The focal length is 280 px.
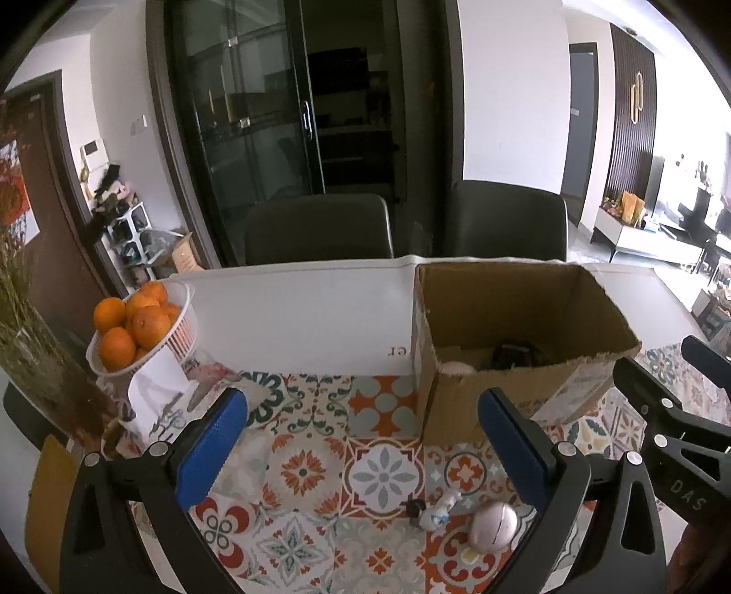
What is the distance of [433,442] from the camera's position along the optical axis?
11.33 inches

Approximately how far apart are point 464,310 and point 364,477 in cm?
23.3

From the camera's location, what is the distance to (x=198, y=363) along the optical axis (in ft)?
1.117

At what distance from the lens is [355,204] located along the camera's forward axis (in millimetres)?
604

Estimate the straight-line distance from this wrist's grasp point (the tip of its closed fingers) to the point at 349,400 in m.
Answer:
0.240

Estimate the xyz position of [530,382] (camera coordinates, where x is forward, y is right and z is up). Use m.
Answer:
(0.196, 0.138, -0.059)

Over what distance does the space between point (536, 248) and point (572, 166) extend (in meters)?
3.230

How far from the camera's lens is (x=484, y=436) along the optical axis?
0.278 m

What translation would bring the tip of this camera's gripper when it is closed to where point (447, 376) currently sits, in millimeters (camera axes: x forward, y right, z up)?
(66, 62, -13)

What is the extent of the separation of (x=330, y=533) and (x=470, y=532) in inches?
5.70

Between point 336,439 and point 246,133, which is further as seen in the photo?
point 246,133

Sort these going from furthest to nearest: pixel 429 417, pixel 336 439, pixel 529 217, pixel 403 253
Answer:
pixel 403 253 > pixel 529 217 > pixel 336 439 > pixel 429 417

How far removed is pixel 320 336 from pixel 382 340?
3.91 inches

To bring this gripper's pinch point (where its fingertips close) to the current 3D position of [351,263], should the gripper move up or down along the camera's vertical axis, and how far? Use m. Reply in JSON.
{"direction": "up", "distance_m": 0.135}

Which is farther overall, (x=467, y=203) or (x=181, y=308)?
(x=467, y=203)

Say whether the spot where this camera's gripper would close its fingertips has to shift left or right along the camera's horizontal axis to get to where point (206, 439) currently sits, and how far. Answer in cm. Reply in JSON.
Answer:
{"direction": "left", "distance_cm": 5.0}

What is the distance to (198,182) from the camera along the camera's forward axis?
1.341m

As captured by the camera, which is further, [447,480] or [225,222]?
[225,222]

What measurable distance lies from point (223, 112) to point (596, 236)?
3184mm

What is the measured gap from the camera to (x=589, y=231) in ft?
6.837

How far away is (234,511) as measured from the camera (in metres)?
0.242

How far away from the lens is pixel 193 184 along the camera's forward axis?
4.398 ft

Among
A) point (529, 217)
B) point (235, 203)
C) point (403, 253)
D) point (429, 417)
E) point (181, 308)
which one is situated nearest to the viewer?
point (429, 417)

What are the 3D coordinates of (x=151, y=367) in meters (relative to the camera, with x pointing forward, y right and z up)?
(0.241, -0.231, -0.062)

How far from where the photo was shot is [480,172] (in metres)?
1.180

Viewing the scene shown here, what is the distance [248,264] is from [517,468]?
73.5cm

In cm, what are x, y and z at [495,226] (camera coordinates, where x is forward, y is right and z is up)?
(70.0, 37.4, 23.6)
